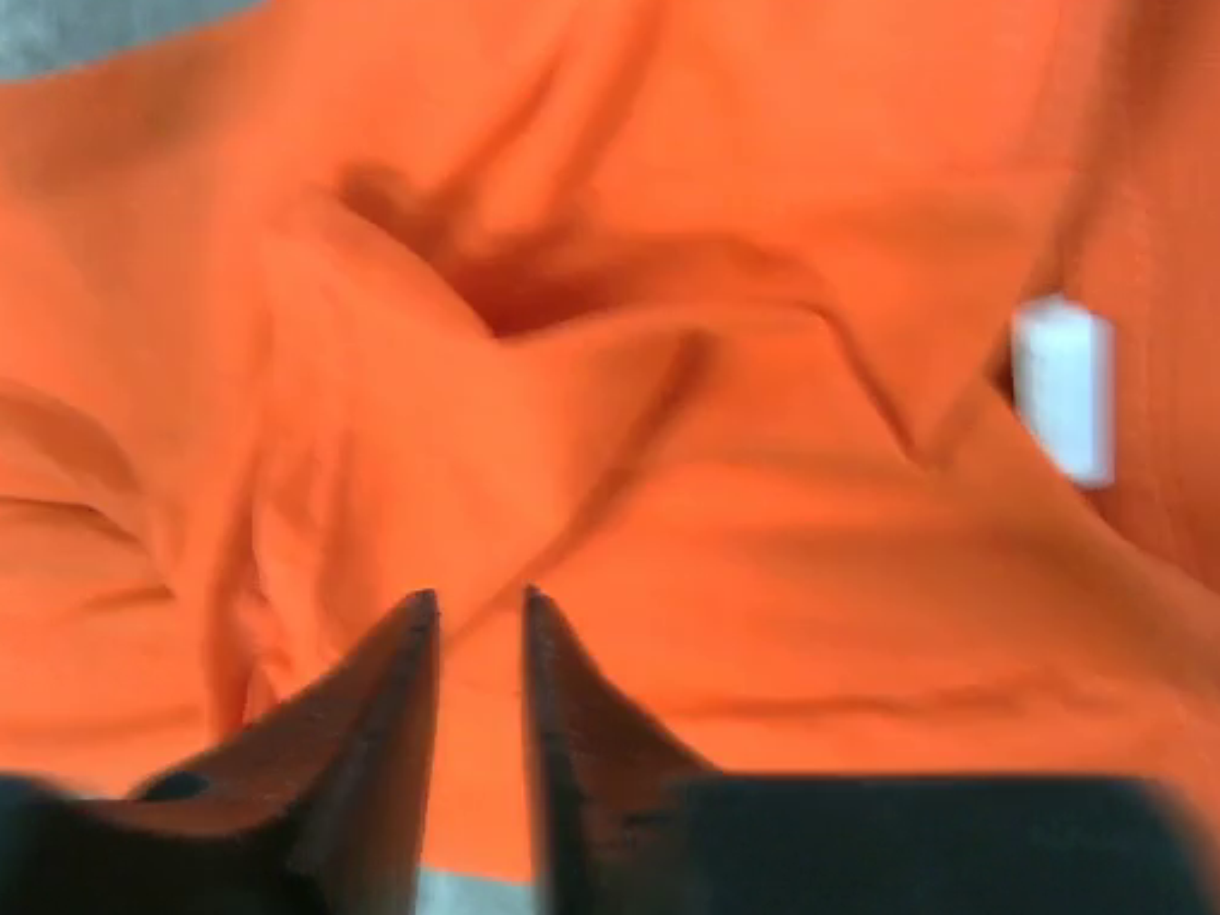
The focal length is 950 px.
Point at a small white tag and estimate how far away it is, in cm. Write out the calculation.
Pixel: (1060, 344)
Edge pixels: (1060, 296), (1064, 474)
Apparent size = √((1064 − 1060)² + (474 − 296)²) = 178 px
Actual size ≈ 2.7 cm
Depth = focal length × actual size ÷ apparent size = 950 × 2.7 ÷ 178 = 14.4 cm
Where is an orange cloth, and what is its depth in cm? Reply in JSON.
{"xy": [591, 262], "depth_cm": 17.4}
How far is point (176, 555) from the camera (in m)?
0.235
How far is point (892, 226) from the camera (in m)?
0.145
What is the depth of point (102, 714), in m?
0.288
